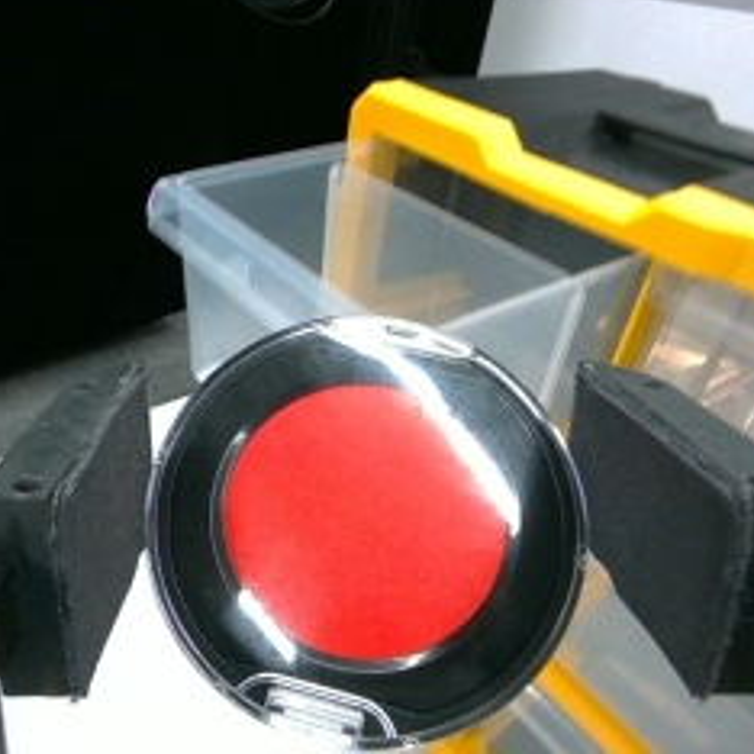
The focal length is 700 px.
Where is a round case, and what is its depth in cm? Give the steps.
Location: (368, 552)
Edge pixels: (149, 531), (584, 531)
Span in the image = 584 − 149 = 435 px
Physical span ≈ 5.3 cm
Depth = focal length × physical span / span in the image = 700 × 5.3 / 435 = 8.5 cm
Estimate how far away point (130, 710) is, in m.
0.377
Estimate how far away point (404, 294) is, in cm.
25.8
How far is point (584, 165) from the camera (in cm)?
23.3
